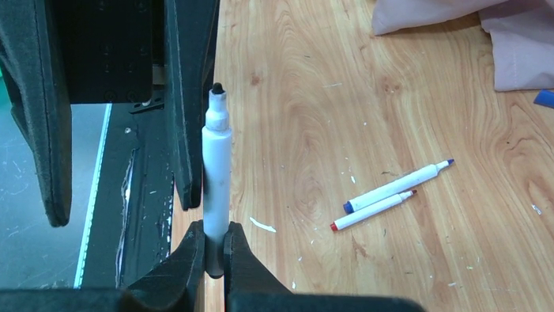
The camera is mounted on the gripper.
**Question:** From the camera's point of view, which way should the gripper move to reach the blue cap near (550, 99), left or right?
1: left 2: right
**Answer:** 2

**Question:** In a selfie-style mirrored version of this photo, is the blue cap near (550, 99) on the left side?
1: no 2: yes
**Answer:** 2

